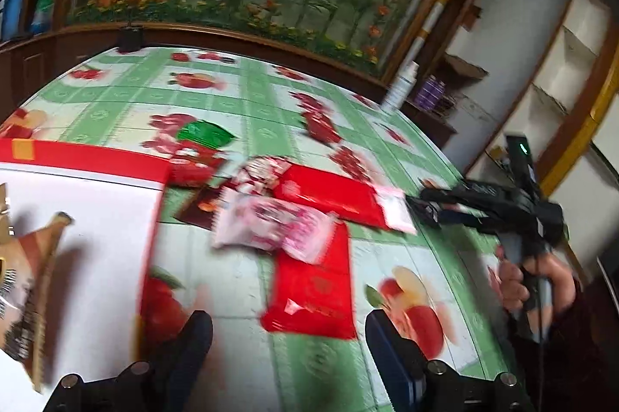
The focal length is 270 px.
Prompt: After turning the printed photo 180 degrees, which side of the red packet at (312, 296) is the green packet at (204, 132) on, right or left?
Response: right

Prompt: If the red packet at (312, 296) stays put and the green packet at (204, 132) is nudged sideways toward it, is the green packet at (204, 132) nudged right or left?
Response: right

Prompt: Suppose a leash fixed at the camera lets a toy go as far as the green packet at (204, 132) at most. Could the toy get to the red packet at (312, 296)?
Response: yes

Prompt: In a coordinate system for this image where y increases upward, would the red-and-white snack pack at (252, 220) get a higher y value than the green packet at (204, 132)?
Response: no

